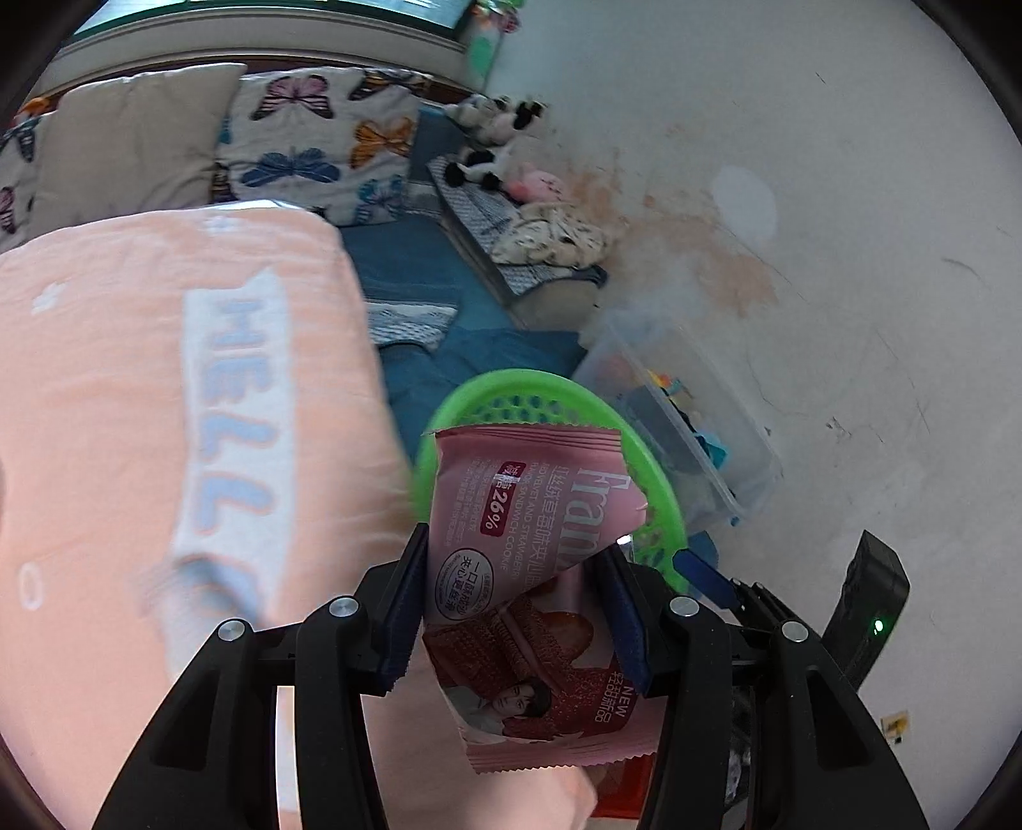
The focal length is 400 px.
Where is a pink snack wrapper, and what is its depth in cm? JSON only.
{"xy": [527, 500], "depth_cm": 9.9}
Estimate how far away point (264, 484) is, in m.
0.202
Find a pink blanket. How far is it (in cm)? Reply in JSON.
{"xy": [204, 462], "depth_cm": 18.7}
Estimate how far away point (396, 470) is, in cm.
25.3
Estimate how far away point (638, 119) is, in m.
0.761
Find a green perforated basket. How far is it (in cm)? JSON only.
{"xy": [509, 396], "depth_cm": 35.0}
